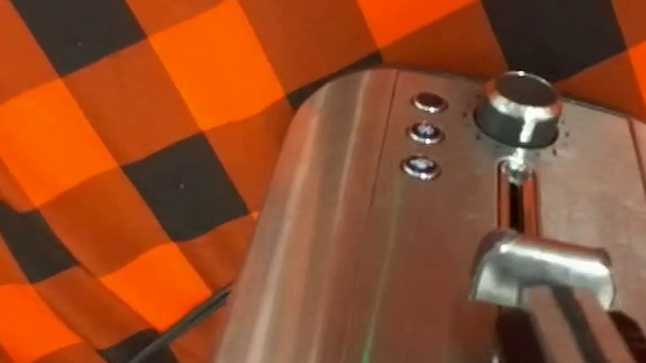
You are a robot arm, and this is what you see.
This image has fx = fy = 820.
estimated depth of the lever at [542, 262]	17.2 cm
measured depth of the point at [65, 134]	34.7 cm
farther from lens, the round knob at [520, 109] or the point at [56, 105]	The point at [56, 105]
the point at [431, 46] camera range	30.2 cm
the point at [303, 319] distance from viewpoint	18.4 cm
the point at [454, 80] depth	27.9 cm
